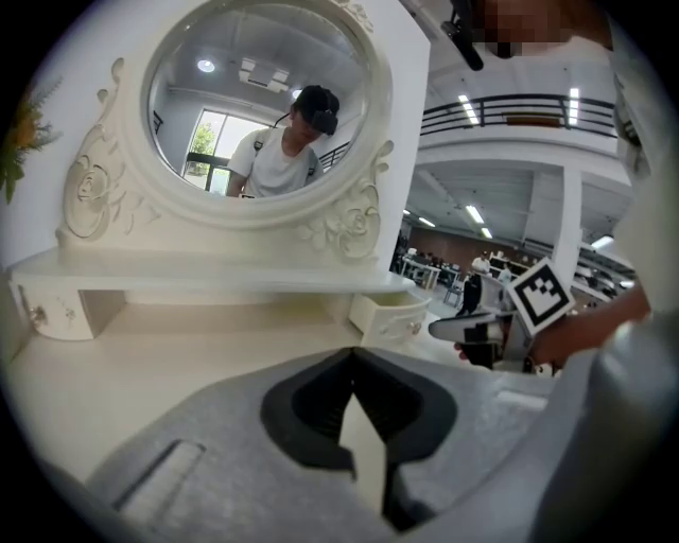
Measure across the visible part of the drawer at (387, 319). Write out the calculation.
Physical size ≈ 13.3 cm
Opposite edges: (350, 321), (425, 317)
Size in the image = √((425 − 350)² + (321 − 317)²) = 75 px
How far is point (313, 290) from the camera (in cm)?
20.6
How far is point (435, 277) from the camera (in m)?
4.565
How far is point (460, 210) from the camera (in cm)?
346.1
